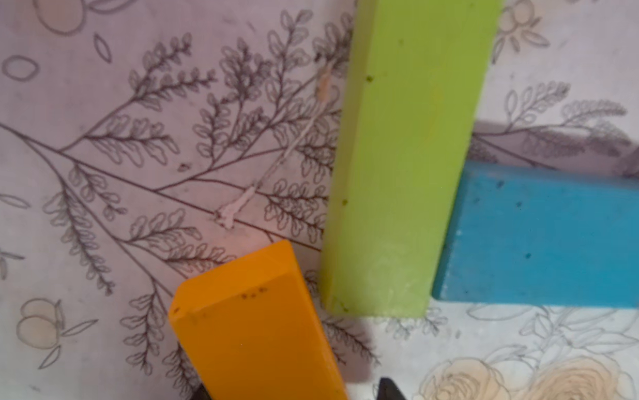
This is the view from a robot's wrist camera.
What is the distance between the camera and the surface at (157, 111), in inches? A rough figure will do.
About 3 in.
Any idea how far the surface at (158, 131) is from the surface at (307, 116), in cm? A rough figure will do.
Close to 3 cm.
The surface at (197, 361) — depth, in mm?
It's roughly 72 mm from the lens.
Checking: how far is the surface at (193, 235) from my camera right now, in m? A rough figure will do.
Looks like 0.08 m.
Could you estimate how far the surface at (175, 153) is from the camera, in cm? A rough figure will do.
7 cm, roughly.
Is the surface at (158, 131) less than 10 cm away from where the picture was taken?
yep
